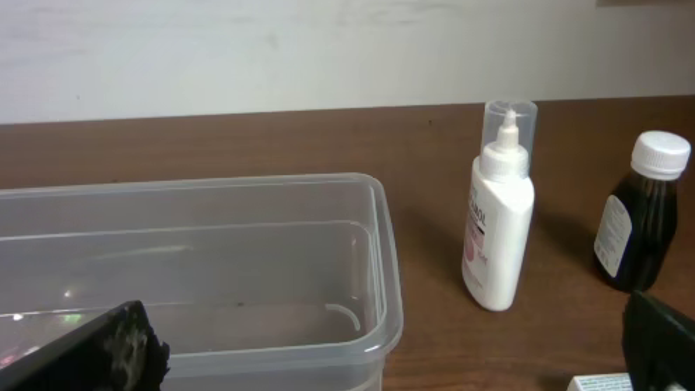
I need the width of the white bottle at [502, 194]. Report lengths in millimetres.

Width-wise, the white bottle at [502, 194] comes in at 38 millimetres.

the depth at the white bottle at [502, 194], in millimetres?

The white bottle at [502, 194] has a depth from the camera of 270 millimetres.

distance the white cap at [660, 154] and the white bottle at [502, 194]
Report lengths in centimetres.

The distance separating the white cap at [660, 154] and the white bottle at [502, 194] is roughly 10.5 centimetres.

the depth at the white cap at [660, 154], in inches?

The distance from the camera to the white cap at [660, 154] is 11.0 inches.

